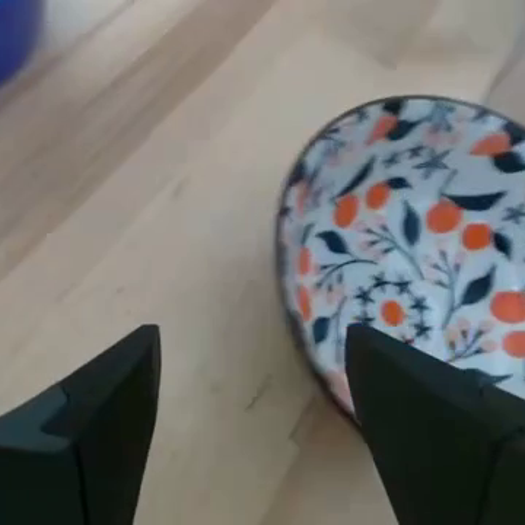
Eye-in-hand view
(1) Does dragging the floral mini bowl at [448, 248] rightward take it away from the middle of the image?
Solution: yes
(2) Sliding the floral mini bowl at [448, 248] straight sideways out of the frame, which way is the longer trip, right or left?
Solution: left
